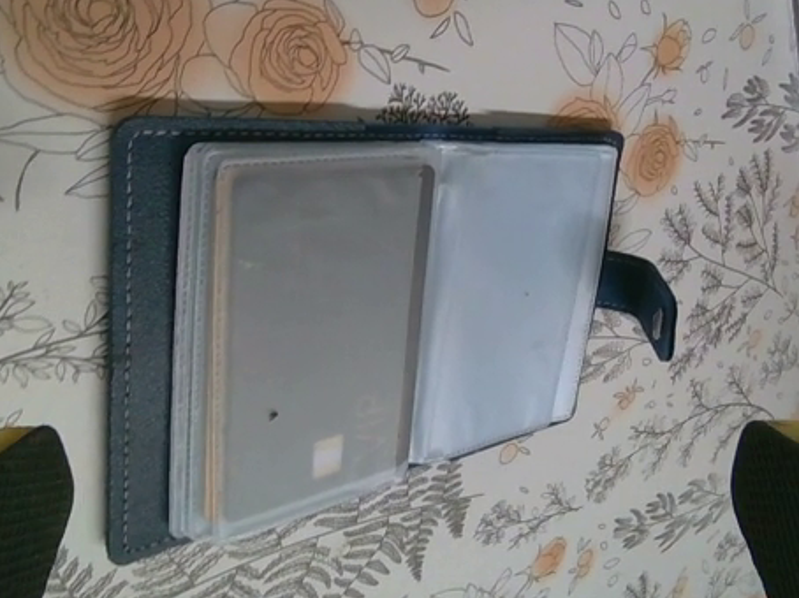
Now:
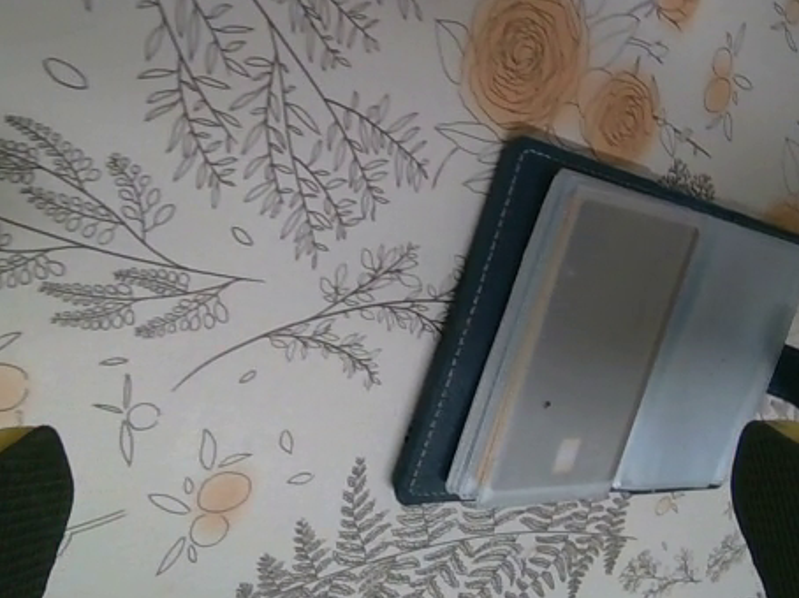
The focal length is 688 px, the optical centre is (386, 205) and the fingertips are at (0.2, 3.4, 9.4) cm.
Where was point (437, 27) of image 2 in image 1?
out of view
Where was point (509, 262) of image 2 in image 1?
[160, 272]
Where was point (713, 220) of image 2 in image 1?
[458, 148]
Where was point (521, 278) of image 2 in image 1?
[183, 287]
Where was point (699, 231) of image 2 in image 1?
[433, 167]
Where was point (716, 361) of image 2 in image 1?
[517, 297]
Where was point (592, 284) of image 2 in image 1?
[288, 268]
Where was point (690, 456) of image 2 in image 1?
[516, 402]
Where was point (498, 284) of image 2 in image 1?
[155, 299]
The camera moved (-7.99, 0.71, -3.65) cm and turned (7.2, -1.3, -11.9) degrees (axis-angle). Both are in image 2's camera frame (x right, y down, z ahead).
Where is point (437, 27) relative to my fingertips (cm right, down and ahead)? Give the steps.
Same point in image 1: out of view, so can't triangulate
Depth: about 15.8 cm
Right of the camera = (x - centre x) * depth / focal length = (437 - 386) * 15.8 / 688 = 1.2 cm
Down from the camera = (y - centre y) * depth / focal length = (27 - 205) * 15.8 / 688 = -4.1 cm
From the fingertips = (right, down, depth) - fingertips = (1.2, -4.1, 15.8) - (0.2, 3.4, 9.4) = (1.0, -7.5, 6.4) cm
Between the fingers? no
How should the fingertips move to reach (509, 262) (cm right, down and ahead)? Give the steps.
Same point in image 1: (160, 272)
Lens distortion: small
Corrected for the turn = (160, 272) rotated by (-7.2, 1.3, 11.9) degrees = (156, 312)
Disparity in x = 156 - 509 = -353 px
Pixels from centre = 156 - 386 = -230 px
Depth = (focal length * move right - pixels from centre * move ahead) / disparity = (688 * (-7.99) - (-230) * (-3.65)) / (-353) = (-5497.12 - 839.5) / (-353) = -6336.62 / (-353) = 18.0 cm
Right of the camera = (x - centre x) * depth / focal length = (509 - 386) * 18.0 / 688 = 3.2 cm
Down from the camera = (y - centre y) * depth / focal length = (262 - 205) * 18.0 / 688 = 1.5 cm
From the fingertips = (right, down, depth) - fingertips = (3.2, 1.5, 18.0) - (0.2, 3.4, 9.4) = (3.0, -1.9, 8.6) cm
Between the fingers? no
